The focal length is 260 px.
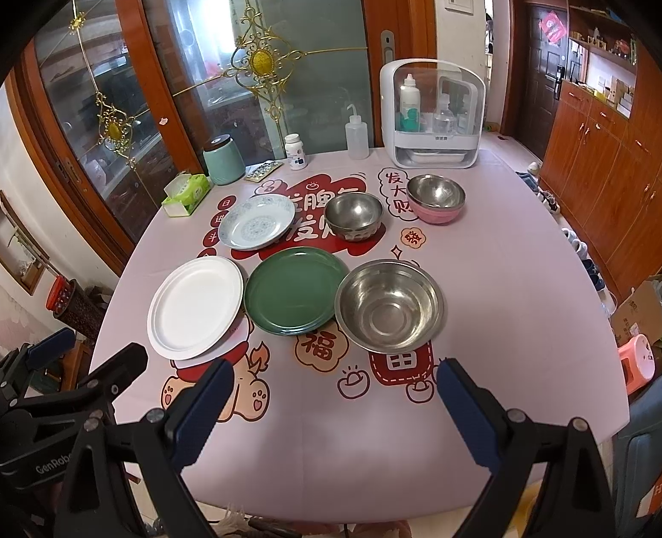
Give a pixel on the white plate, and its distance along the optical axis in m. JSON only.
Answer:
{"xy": [195, 306], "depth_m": 0.452}

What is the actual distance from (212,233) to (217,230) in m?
0.015

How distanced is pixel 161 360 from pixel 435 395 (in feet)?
1.528

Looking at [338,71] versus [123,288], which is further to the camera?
[338,71]

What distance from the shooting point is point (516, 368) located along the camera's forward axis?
30.0 centimetres

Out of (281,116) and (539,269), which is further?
(281,116)

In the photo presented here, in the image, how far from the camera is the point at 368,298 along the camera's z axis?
0.401 meters

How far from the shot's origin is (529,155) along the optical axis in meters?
2.109

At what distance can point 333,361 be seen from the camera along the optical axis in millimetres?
359

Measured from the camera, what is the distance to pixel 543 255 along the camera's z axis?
41.7cm

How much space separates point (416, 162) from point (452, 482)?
69.2 centimetres

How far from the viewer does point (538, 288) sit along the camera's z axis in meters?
0.376

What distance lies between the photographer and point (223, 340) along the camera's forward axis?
0.402 m

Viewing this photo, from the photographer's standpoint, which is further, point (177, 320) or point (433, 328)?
point (177, 320)

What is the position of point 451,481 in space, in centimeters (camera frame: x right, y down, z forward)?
(15.5, 26.9, 22.4)

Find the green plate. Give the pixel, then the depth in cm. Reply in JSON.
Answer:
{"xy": [296, 289], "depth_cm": 44.0}

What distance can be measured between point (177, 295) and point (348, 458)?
0.444 meters

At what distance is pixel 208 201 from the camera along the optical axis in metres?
0.691

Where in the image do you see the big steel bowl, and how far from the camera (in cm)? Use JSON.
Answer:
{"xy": [389, 306], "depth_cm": 40.1}

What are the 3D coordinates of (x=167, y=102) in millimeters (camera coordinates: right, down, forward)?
(-509, -533, 574)
